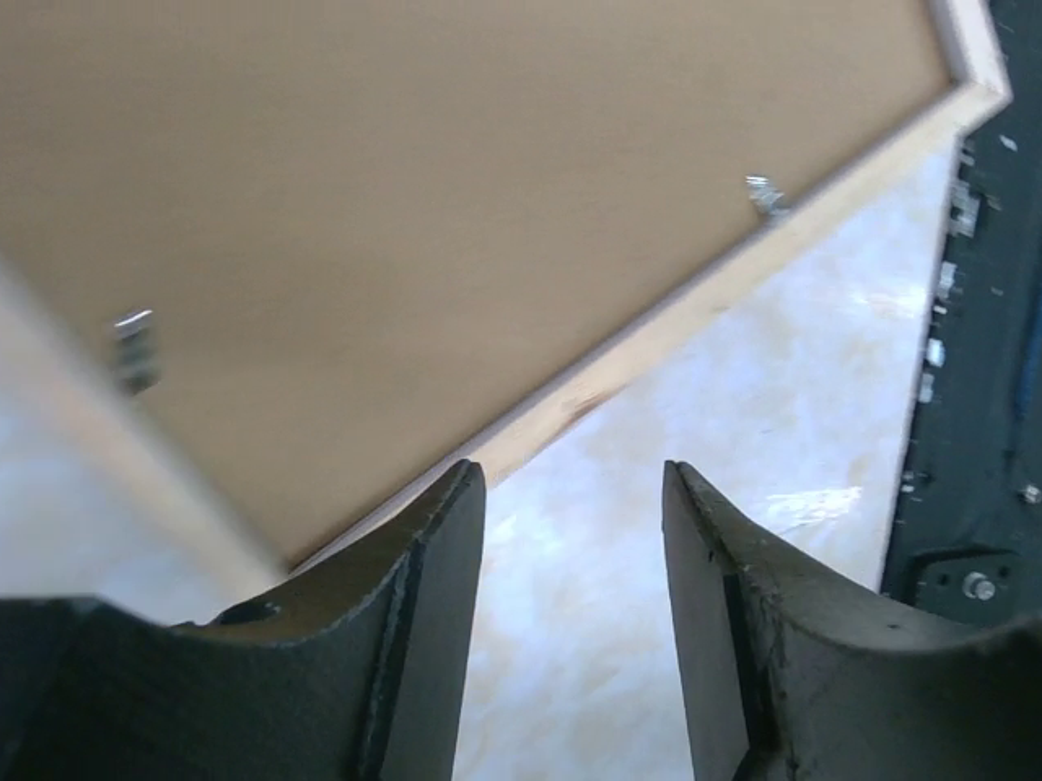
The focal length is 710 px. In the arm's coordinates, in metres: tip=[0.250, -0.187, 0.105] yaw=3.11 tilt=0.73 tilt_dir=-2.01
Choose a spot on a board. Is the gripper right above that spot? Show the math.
Board: pixel (406, 196)
Spot straight below the gripper: (475, 388)
Offset right in the image ~ -0.021 m
Offset up in the image ~ 0.063 m
Image right, in the arm's axes = (cos(yaw), sin(yaw)) = (cos(3.11), sin(3.11)) = (-1.000, 0.032)
Image up, in the arm's axes = (-sin(yaw), cos(yaw)) = (-0.032, -1.000)
Move = offset right * image right + offset up * image up = -0.021 * (-1.000, 0.032) + 0.063 * (-0.032, -1.000) = (0.019, -0.064) m
New position = tip + move = (0.250, -0.187) + (0.019, -0.064) = (0.269, -0.251) m
Distance to move = sqrt(0.019**2 + (-0.064)**2) = 0.067 m
Lined up (within 0.02 m)? 0.067 >= 0.02, so no
